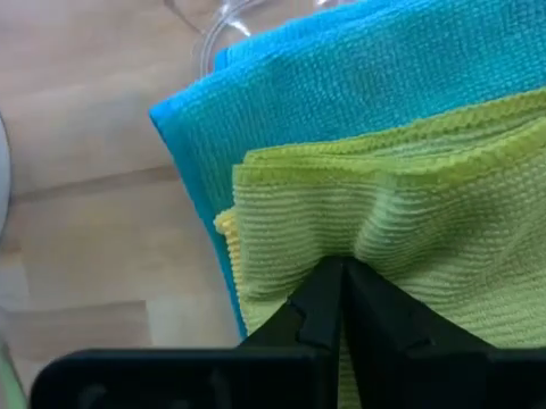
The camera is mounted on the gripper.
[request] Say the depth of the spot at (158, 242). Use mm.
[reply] Estimated at 142 mm.
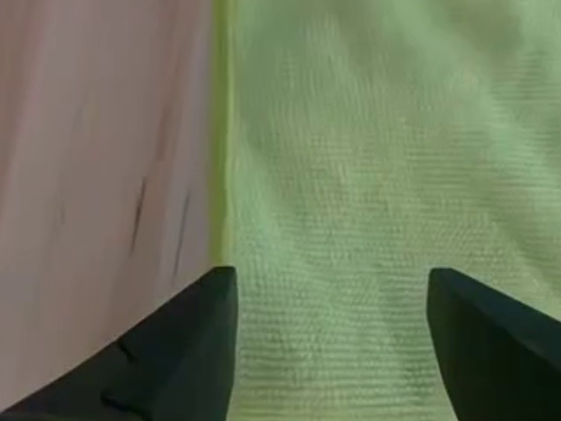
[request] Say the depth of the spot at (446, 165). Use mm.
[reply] Estimated at 163 mm.
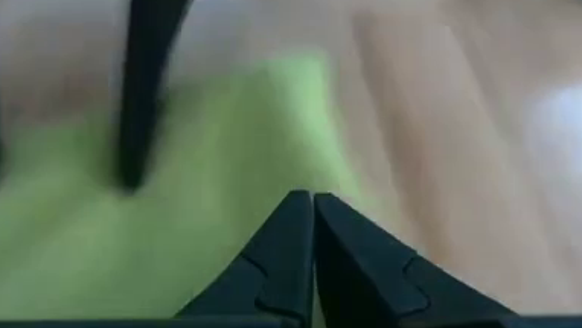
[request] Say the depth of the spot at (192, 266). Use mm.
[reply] Estimated at 128 mm.
